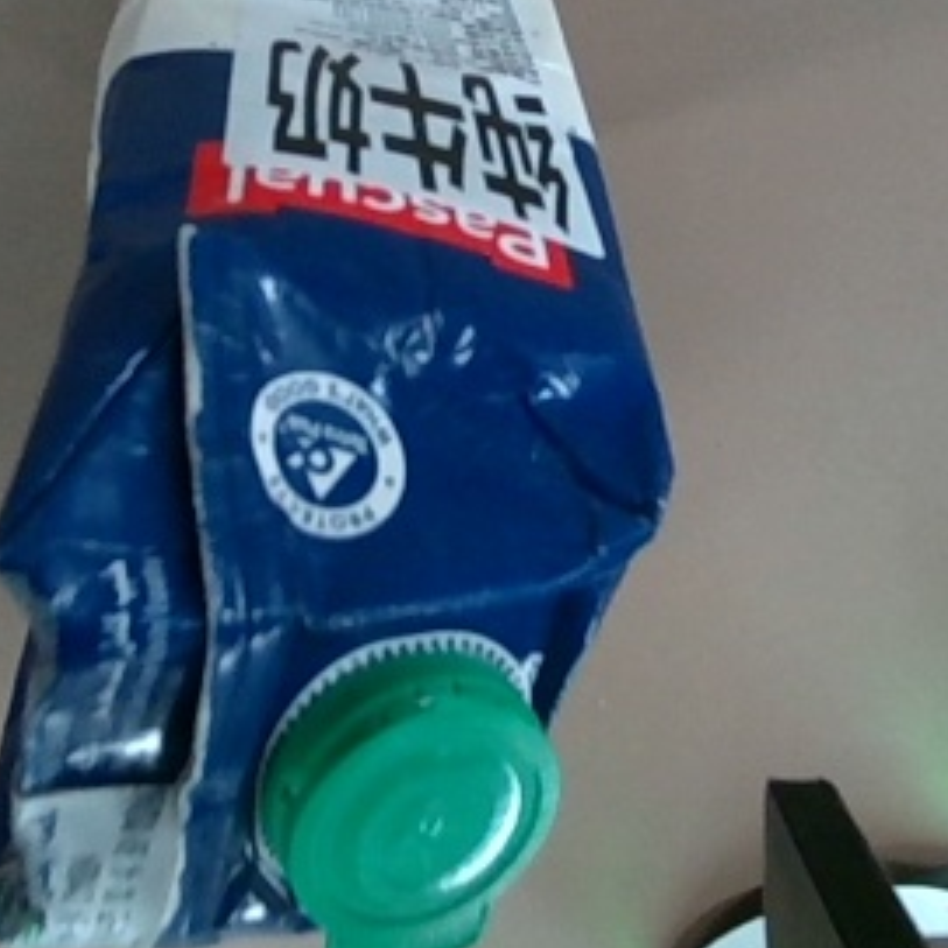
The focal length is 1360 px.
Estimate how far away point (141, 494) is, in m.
0.127
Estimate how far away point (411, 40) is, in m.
0.216
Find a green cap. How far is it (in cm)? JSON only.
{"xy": [414, 781], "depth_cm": 13.6}
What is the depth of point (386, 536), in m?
0.135
